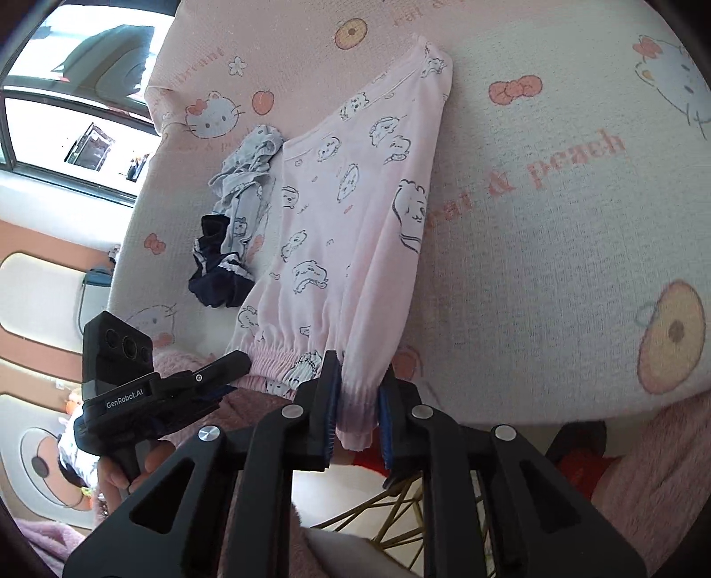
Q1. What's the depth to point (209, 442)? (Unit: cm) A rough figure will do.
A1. 6cm

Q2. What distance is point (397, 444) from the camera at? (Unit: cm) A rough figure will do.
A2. 7cm

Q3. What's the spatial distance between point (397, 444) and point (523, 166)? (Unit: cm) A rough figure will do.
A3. 19cm

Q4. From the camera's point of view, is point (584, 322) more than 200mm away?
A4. no

